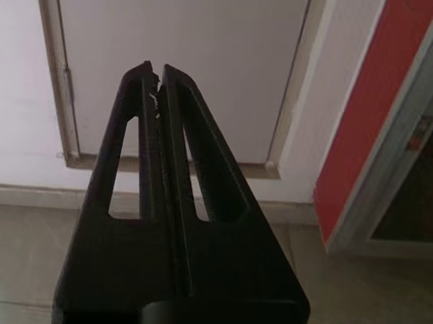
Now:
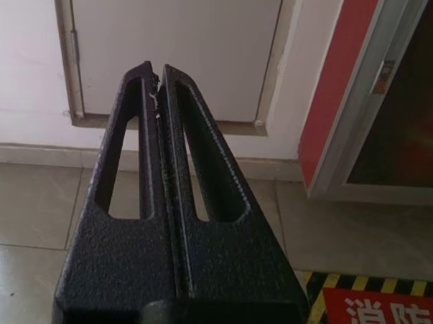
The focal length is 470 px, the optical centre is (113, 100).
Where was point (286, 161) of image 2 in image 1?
[300, 205]
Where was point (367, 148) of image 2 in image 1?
[396, 204]
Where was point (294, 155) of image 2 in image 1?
[308, 198]
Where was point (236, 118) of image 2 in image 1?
[245, 160]
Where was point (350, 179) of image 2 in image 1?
[375, 235]
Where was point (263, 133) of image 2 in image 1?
[275, 176]
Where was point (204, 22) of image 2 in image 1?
[212, 61]
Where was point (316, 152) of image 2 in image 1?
[337, 204]
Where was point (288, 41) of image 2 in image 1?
[306, 82]
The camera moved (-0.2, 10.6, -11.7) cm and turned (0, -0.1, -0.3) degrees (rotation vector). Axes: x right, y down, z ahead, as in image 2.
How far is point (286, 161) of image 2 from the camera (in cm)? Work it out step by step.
Same point in image 1: (300, 205)
Lens distortion: small
With the camera's turn undone = (300, 205) rotated by (0, 0.1, 0.3) degrees = (300, 206)
Shift in y = 206 - 161 = 45 px
Pixels from centre = 206 - 100 = 106 px
Depth = (focal length * move down - pixels from centre * move ahead) / shift = (470 * 10.6 - 106 * (-11.7)) / 45 = (4982 - (-1240.2)) / 45 = 6222.2 / 45 = 138.3 cm
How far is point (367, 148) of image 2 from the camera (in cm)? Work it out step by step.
Same point in image 1: (396, 204)
Lens distortion: small
With the camera's turn undone = (396, 204) rotated by (0, 0.1, 0.3) degrees = (397, 206)
Shift in y = 206 - 148 = 58 px
Pixels from centre = 206 - 100 = 106 px
Depth = (focal length * move down - pixels from centre * move ahead) / shift = (470 * 10.6 - 106 * (-11.7)) / 58 = (4982 - (-1240.2)) / 58 = 6222.2 / 58 = 107.3 cm
